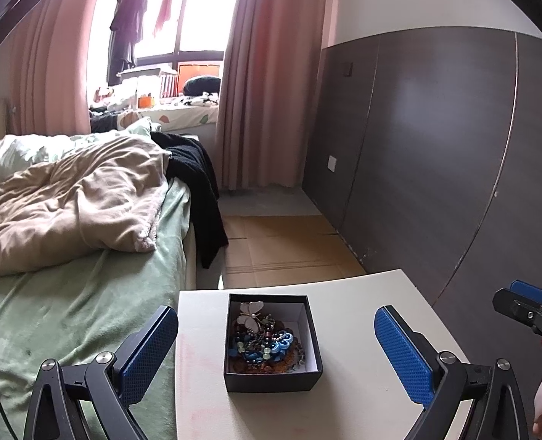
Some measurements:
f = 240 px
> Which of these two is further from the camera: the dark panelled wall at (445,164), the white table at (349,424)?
the dark panelled wall
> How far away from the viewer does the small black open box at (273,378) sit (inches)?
7.9 inches
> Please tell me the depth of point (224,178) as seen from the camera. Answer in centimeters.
166.3 centimeters
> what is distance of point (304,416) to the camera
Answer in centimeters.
19.7 centimeters
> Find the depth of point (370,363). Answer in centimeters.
26.3 centimeters
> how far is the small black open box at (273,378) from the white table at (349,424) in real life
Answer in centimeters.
12.0 centimeters
